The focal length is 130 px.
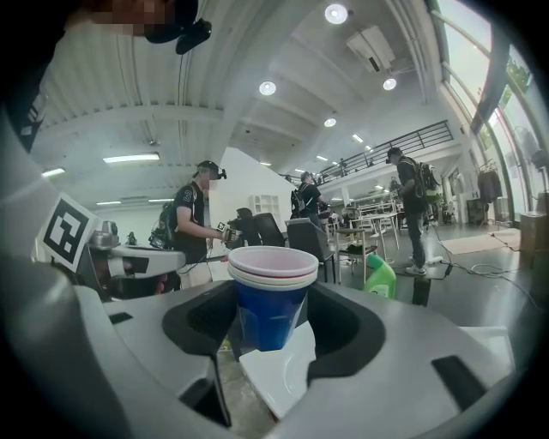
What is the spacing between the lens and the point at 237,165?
149.83 inches

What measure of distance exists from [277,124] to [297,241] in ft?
20.488

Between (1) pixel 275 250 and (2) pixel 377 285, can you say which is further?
(2) pixel 377 285

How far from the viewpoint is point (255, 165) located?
4.196 metres

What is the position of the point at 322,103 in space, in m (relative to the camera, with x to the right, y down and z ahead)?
(2.031, -4.820, 4.303)

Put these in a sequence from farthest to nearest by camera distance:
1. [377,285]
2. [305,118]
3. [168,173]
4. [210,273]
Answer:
[305,118] > [168,173] > [210,273] > [377,285]

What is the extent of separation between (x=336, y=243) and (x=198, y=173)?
1648mm

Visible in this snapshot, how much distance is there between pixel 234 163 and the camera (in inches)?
147.83

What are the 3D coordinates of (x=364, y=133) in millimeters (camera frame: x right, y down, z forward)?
(3873, -3534, 4304)

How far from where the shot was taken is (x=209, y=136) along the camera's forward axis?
2.044m

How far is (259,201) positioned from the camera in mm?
4019

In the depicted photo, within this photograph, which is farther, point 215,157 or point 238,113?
point 215,157

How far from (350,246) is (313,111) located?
246.06 inches

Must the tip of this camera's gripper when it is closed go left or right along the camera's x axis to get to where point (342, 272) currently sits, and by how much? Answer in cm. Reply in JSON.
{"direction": "right", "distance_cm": 99.2}

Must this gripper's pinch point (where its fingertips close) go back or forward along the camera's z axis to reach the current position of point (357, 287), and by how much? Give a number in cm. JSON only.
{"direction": "forward", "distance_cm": 106.9}

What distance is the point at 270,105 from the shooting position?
4.287 metres

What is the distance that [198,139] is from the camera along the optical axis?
202.0 cm

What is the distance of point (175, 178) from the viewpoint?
127.18 inches

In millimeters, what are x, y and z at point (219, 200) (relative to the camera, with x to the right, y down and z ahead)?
(-1469, -406, 3237)

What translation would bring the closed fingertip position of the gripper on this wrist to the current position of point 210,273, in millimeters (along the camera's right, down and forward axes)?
(-532, 439, 857)

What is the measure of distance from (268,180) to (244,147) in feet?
11.572

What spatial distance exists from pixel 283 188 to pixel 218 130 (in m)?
3.232

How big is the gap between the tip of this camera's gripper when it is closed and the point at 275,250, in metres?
0.024

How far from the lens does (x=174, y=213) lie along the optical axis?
2.796 feet

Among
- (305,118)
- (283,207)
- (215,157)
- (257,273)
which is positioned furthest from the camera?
(305,118)

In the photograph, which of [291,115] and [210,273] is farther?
[291,115]

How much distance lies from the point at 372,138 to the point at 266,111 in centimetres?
464.4
